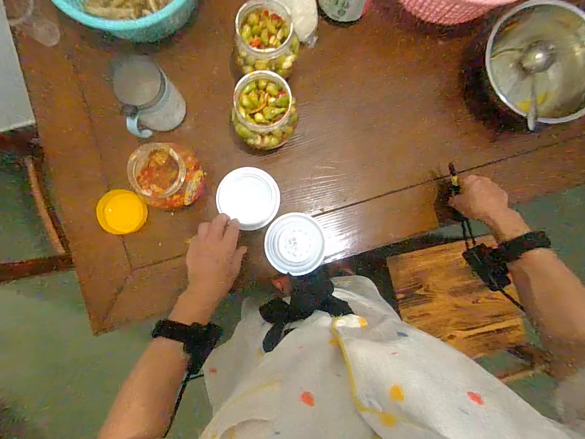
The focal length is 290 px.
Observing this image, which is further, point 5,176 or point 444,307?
point 444,307

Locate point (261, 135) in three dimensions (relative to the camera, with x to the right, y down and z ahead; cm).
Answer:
(-5.1, -13.8, 46.9)

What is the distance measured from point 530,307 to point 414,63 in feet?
1.72

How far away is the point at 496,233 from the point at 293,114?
360 millimetres

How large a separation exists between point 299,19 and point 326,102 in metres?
0.26

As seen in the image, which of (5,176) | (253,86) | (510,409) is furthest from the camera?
(5,176)

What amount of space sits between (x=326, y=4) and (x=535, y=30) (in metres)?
0.41

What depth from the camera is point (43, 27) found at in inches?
20.32

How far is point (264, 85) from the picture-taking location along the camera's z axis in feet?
1.52

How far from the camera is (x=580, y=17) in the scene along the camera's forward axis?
1.622 feet

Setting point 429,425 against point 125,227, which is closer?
point 429,425

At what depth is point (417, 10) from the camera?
21.04 inches

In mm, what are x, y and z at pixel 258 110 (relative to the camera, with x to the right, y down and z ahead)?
(-55, -177, 467)

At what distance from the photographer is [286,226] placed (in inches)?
19.83

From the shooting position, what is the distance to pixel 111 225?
51.9cm

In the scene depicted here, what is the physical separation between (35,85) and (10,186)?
281 mm

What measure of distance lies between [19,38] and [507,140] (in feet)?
2.94

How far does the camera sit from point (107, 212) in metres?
0.51

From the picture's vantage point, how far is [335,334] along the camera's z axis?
29.5 centimetres

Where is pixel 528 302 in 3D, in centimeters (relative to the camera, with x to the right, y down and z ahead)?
(31.8, 11.2, 38.7)

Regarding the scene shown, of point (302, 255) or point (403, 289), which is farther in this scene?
point (403, 289)

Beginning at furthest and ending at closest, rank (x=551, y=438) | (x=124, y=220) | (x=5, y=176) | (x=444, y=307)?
1. (x=444, y=307)
2. (x=5, y=176)
3. (x=124, y=220)
4. (x=551, y=438)

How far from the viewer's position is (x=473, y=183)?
47.0cm
